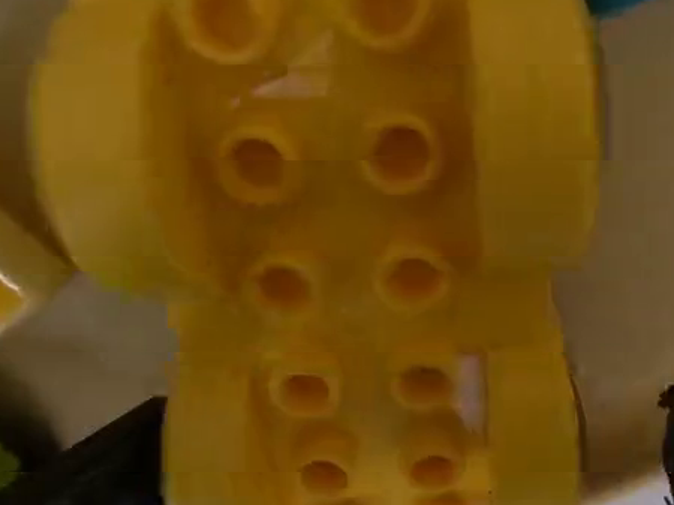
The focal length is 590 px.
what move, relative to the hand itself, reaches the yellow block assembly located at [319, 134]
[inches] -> 0.5 left / 2.1 up / 0.3 back
